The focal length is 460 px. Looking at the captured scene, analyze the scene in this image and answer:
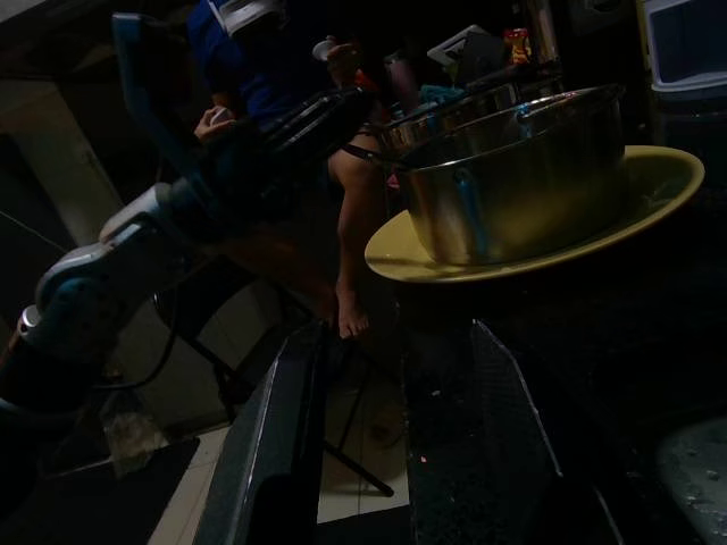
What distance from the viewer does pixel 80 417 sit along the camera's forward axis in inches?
12.78

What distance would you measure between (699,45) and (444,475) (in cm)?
55.6

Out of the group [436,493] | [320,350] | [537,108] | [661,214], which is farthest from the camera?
[537,108]

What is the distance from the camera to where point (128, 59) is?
24.8 cm

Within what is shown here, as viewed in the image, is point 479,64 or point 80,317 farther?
point 479,64

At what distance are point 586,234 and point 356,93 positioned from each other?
15.7 cm

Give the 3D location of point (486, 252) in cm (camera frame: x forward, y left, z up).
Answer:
(26.2, -6.9, 0.4)

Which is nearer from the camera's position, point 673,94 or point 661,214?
point 661,214

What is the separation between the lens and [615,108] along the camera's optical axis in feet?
0.79

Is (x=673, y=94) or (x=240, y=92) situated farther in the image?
(x=240, y=92)

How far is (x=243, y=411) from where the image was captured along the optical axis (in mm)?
81

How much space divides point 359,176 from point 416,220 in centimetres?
79.5

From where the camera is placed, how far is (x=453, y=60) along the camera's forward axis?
1.29m

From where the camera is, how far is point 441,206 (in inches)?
10.47

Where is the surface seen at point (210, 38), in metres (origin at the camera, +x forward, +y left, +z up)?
(1.195, 0.399, 0.573)

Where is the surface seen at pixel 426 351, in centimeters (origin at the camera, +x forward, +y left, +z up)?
(21.6, -2.9, -4.3)

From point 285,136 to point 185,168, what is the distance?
6.2 centimetres

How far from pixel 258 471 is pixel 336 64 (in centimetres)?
88.0

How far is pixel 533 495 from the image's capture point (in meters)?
0.07

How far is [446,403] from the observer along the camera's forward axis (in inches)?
6.87

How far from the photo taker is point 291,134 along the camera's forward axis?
27.8 centimetres

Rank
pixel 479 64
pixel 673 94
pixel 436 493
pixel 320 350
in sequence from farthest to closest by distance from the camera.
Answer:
1. pixel 479 64
2. pixel 673 94
3. pixel 436 493
4. pixel 320 350

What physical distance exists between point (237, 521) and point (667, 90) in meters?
0.61
